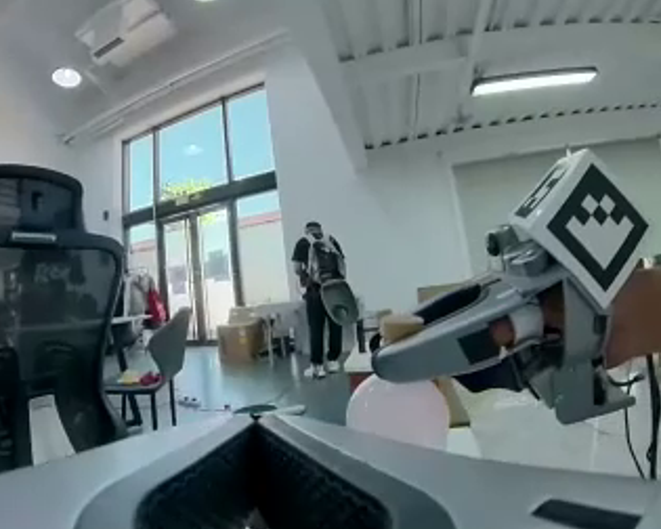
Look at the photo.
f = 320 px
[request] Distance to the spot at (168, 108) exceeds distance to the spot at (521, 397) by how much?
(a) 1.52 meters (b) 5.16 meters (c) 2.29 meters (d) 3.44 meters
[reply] c
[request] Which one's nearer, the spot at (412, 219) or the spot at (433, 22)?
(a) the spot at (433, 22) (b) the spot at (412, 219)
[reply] a
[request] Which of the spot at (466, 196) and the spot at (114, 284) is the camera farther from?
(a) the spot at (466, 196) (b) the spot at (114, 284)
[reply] a
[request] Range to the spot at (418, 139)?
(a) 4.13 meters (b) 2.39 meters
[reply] a
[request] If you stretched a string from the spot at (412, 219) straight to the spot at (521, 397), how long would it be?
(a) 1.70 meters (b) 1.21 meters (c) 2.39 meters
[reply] c
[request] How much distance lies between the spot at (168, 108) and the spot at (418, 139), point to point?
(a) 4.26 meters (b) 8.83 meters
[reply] a
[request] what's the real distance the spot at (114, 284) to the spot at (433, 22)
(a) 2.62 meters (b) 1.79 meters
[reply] a
